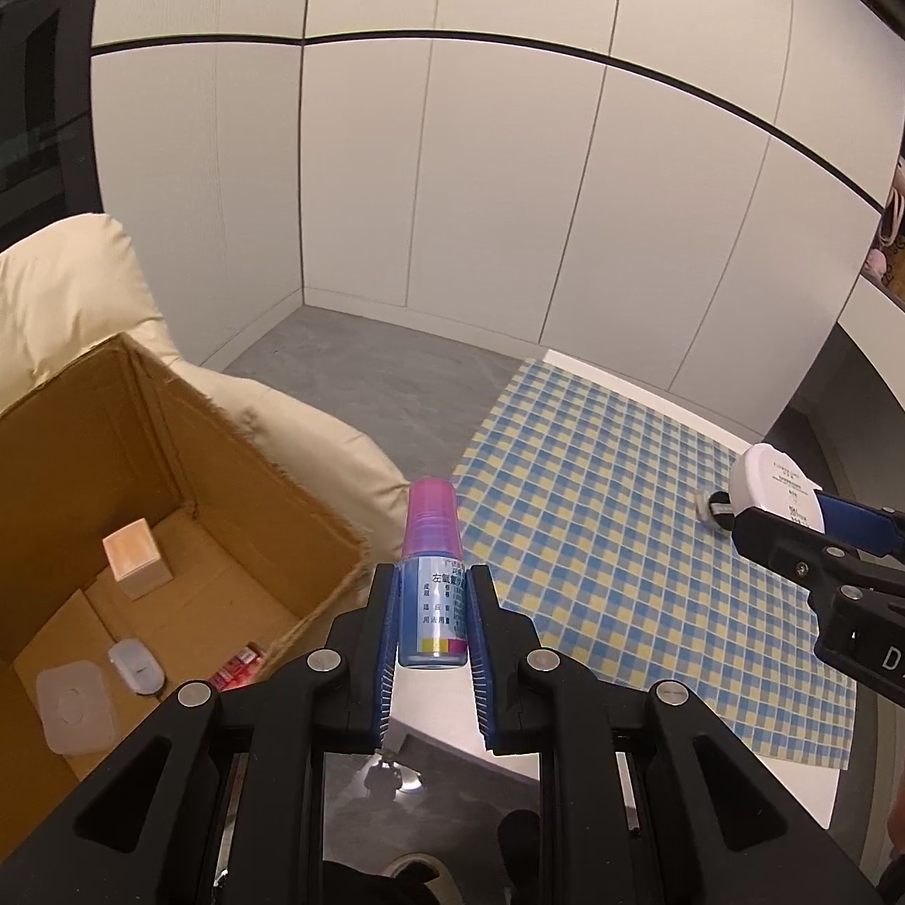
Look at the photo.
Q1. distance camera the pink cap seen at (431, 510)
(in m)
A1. 0.130 meters

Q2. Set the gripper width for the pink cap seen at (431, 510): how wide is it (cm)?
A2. 1.5 centimeters

